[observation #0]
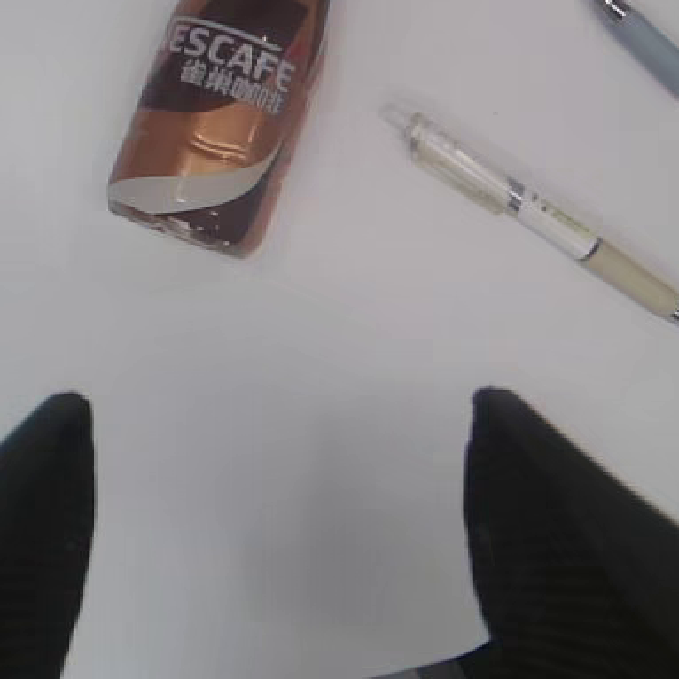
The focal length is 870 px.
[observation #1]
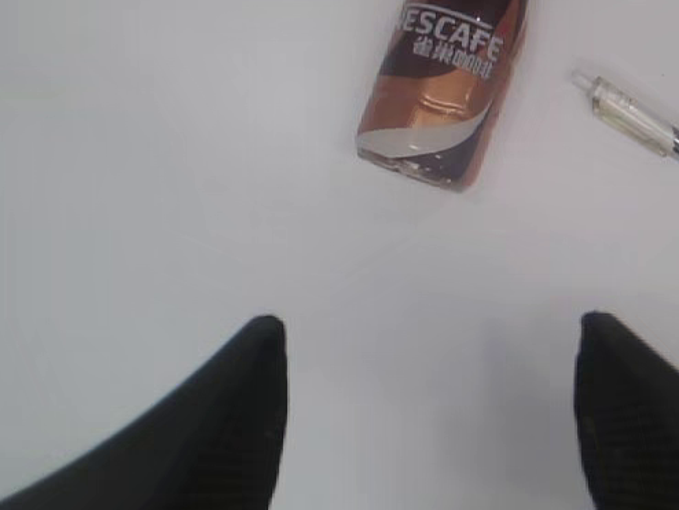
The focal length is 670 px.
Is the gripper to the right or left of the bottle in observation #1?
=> Left.
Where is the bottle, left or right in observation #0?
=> Left.
